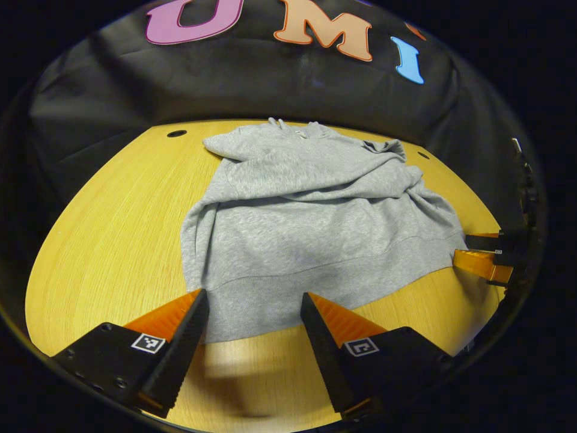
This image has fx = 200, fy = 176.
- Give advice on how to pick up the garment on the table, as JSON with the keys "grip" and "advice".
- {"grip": "gentle pinch", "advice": "Pinch a raised fold of the fabric and lift slowly so it doesn't snag or drag."}
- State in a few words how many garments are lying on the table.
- Just one garment.
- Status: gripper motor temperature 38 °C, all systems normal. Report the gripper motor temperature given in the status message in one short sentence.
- The gripper motor temperature is 38 °C.
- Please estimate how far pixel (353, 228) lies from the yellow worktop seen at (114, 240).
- 26.3 centimeters.
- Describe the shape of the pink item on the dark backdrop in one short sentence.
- It is shaped like the letter U.
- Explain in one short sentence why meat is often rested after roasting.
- Resting lets the juices settle back through the meat, so less is lost when it is carved.
